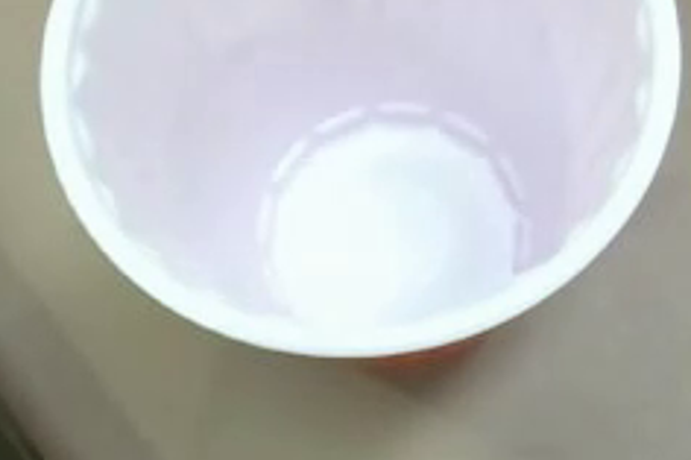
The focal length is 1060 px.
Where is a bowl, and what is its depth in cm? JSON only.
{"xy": [361, 51], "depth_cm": 22.8}
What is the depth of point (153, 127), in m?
0.19
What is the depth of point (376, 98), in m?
0.25
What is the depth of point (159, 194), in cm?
18.5
